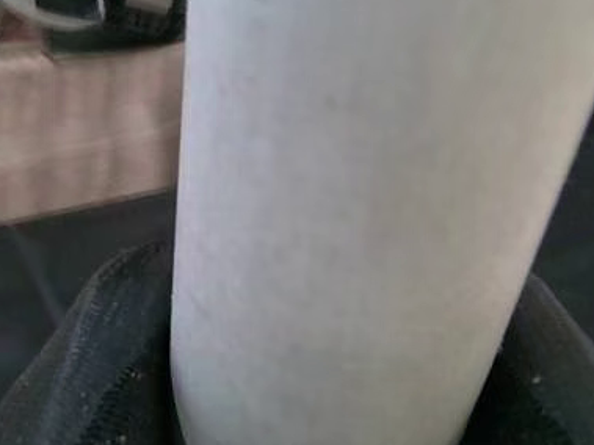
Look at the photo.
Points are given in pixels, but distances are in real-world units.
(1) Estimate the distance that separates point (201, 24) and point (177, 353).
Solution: ~0.033 metres
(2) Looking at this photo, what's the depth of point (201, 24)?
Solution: ~0.055 metres
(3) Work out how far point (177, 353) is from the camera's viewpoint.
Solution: ~0.066 metres
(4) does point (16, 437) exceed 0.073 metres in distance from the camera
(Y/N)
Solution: N
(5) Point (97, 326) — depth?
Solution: ~0.066 metres
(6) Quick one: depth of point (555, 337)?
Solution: ~0.070 metres
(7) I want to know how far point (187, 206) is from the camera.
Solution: ~0.059 metres
